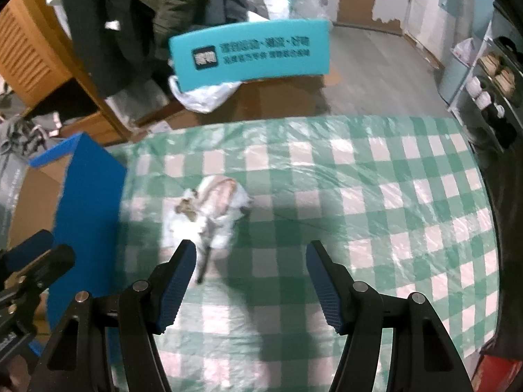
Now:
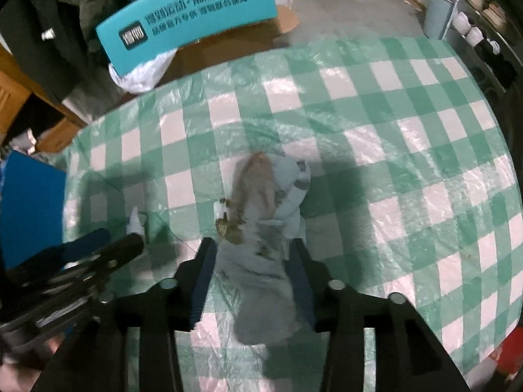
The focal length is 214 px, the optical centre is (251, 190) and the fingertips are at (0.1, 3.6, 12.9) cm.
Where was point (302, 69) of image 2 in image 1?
[357, 135]
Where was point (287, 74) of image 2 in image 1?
[347, 137]
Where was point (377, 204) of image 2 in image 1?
[395, 235]
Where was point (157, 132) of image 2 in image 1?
[241, 158]
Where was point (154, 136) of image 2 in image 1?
[239, 161]
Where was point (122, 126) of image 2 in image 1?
[205, 144]
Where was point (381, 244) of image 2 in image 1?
[396, 261]
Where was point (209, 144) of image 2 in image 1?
[288, 178]
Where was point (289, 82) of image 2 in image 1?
[348, 143]
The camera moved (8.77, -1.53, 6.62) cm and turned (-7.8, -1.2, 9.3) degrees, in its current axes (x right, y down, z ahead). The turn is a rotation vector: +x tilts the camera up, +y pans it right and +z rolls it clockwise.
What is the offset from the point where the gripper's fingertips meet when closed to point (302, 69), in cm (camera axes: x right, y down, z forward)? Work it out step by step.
Match in image 1: (357, 135)
Lens distortion: too large to triangulate
Depth by eye ≈ 18.7 cm
Right of the camera ≈ 5.1 cm
Down from the camera ≈ -12.3 cm
Offset = (right, down, depth) − fingertips = (5.1, -12.3, 18.7) − (0.1, 3.6, 12.9) = (5.0, -15.9, 5.8) cm
Would closing now pinch that exact spot? no
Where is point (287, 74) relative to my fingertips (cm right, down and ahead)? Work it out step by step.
Match in image 1: (347, 137)
Lens distortion: too large to triangulate
Depth by eye ≈ 19.0 cm
Right of the camera ≈ 3.6 cm
Down from the camera ≈ -11.7 cm
Offset = (right, down, depth) − fingertips = (3.6, -11.7, 19.0) − (0.1, 3.6, 12.9) = (3.5, -15.3, 6.1) cm
Would closing now pinch that exact spot? no
